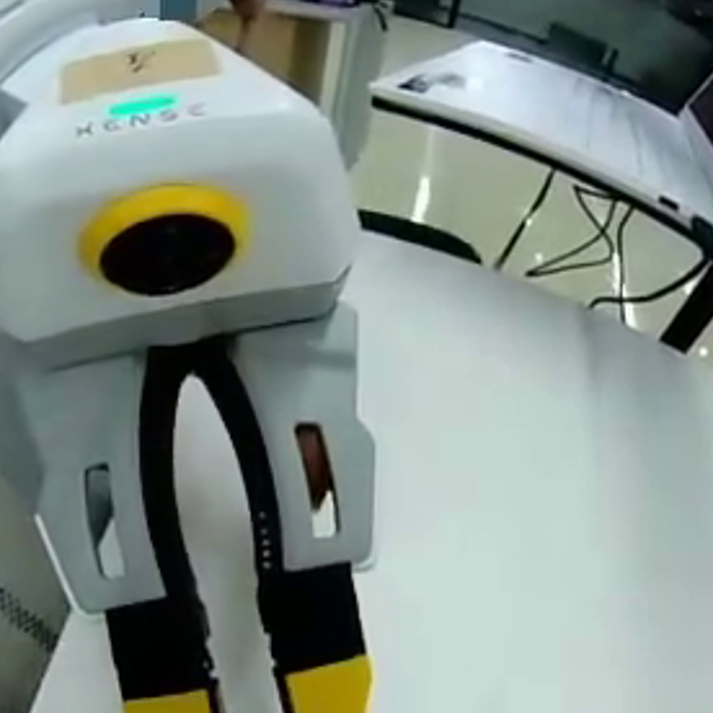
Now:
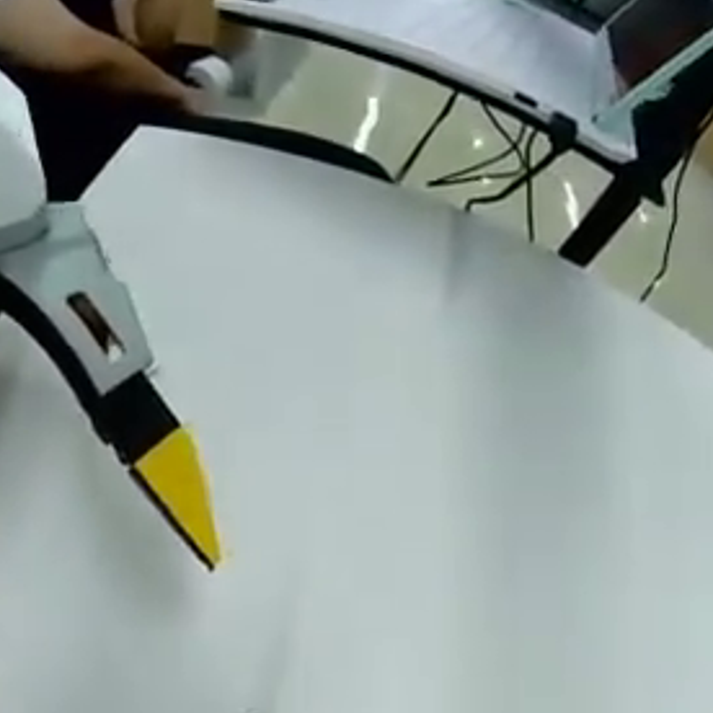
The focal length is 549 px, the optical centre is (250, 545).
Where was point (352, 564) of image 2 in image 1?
[543, 662]
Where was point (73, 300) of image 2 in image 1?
moved
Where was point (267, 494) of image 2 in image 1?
[465, 598]
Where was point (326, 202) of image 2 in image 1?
[468, 299]
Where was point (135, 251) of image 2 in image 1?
hidden
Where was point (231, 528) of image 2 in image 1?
[435, 632]
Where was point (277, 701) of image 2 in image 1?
out of view
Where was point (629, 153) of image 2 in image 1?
out of view
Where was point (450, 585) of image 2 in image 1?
[622, 676]
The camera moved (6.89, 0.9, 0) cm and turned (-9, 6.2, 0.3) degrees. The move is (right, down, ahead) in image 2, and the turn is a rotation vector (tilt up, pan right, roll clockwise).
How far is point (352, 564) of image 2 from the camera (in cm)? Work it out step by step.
Same point in image 1: (543, 662)
Lens distortion: too large to triangulate
Estimated depth ≈ 25.9 cm
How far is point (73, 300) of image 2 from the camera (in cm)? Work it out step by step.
Same point in image 1: it moved, so can't triangulate
Estimated depth ≈ 15.4 cm
